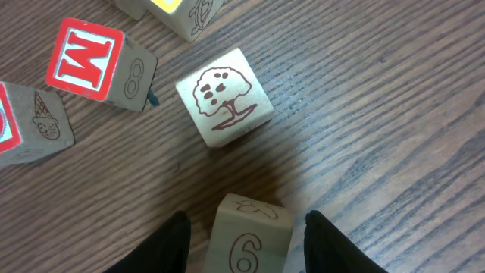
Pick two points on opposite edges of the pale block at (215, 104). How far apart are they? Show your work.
Real size ≈ 2.9 cm
Edges: (192, 117), (258, 81)
Size in pixels = √((258 - 192)² + (117 - 81)²) = 75 px
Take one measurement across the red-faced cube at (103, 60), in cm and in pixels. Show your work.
Real size ≈ 3.0 cm
Edges: (93, 98), (113, 28)
Size in pixels = √((113 - 93)² + (98 - 28)²) = 73 px
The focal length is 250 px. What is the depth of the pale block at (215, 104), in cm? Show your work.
Distance = focal length × real size / size in pixels = 250 × 2.9 / 75 = 9.7 cm
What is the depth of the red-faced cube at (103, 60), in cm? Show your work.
Distance = focal length × real size / size in pixels = 250 × 3.0 / 73 = 10.3 cm
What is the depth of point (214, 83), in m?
0.096
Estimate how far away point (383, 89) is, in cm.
11.9
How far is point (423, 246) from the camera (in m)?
0.116
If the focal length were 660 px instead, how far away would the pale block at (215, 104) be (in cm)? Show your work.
Distance = focal length × real size / size in pixels = 660 × 2.9 / 75 = 25.5 cm
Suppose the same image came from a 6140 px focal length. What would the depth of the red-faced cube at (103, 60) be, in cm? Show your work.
Distance = focal length × real size / size in pixels = 6140 × 3.0 / 73 = 252.3 cm
